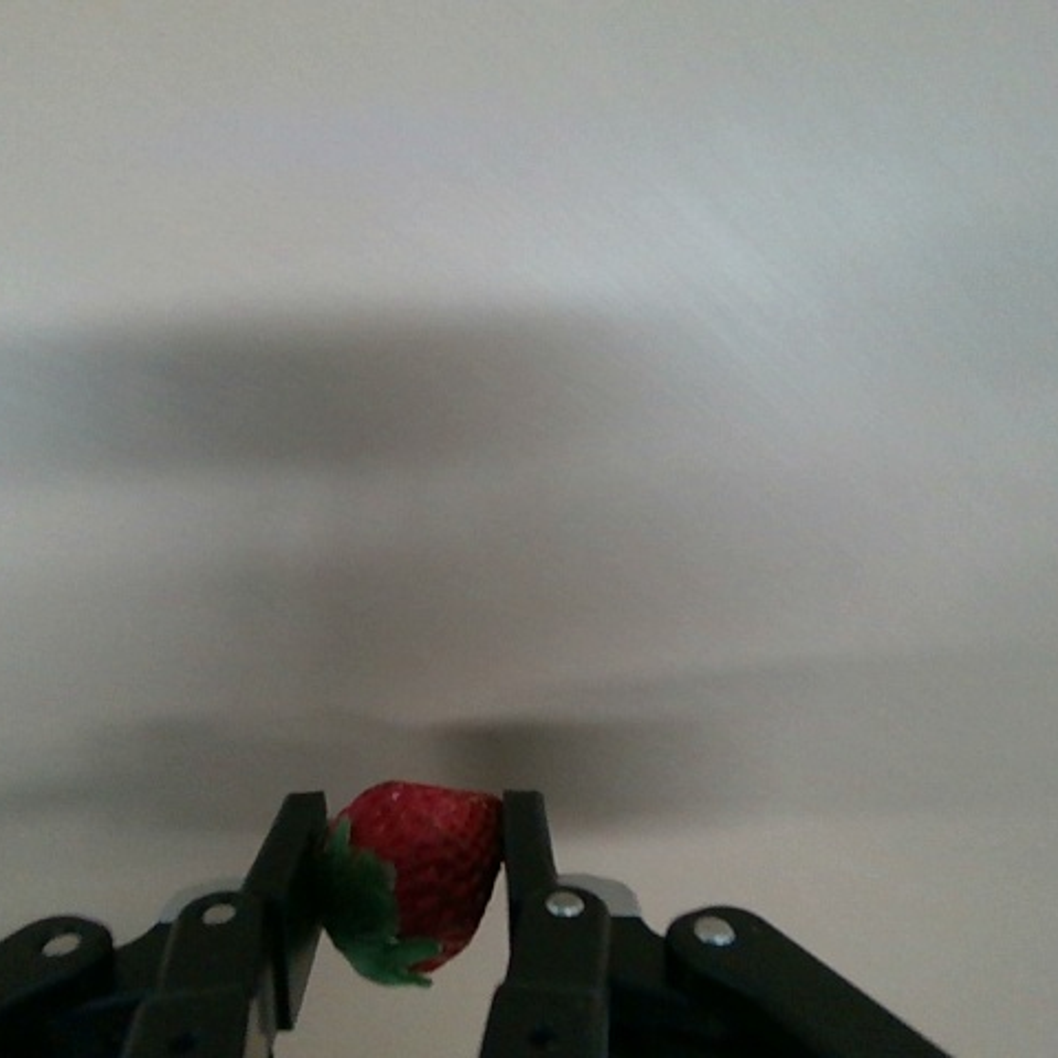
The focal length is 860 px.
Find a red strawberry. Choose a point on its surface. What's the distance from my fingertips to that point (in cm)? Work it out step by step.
Where the fingertips would meet: pixel (414, 843), depth ~ 16.4 cm
Red strawberry: pixel (408, 865), depth ~ 13.8 cm
Forward = object depth - fingertip depth = 13.8 - 16.4 = -2.6 cm
Right of the fingertips ~ 0.1 cm
Down from the fingertips ~ -0.6 cm
Total distance = sqrt(forward**2 + right**2 + down**2) = sqrt((-2.6)**2 + 0.1**2 + (-0.6)**2) = 2.7 cm
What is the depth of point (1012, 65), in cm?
15.3
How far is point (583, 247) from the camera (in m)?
0.162
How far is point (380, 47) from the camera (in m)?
0.156
